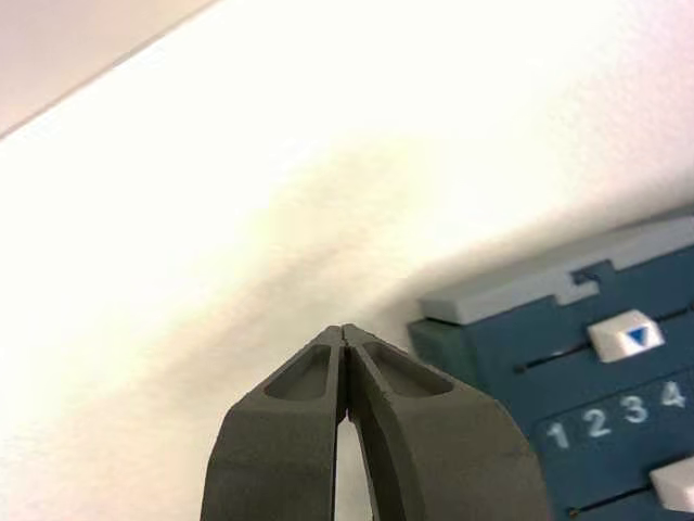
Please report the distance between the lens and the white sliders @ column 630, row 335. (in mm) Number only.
167
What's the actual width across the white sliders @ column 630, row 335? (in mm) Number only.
15
